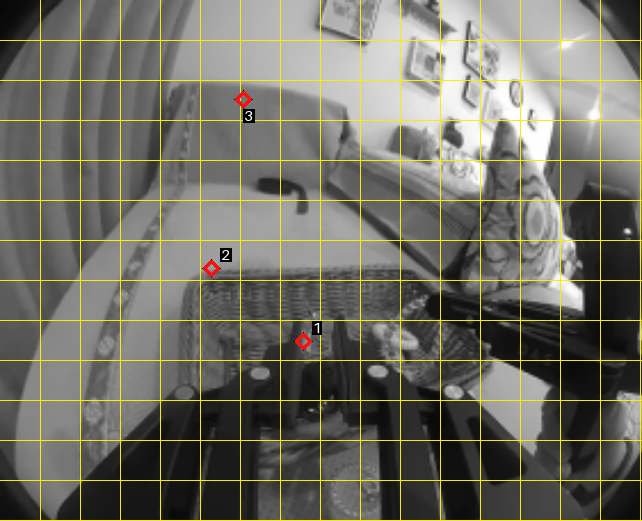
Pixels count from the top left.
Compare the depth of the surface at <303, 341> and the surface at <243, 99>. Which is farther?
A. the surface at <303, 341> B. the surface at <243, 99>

B. the surface at <243, 99>

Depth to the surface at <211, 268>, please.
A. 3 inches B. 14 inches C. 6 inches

B. 14 inches

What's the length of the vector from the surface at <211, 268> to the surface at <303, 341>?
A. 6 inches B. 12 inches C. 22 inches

B. 12 inches

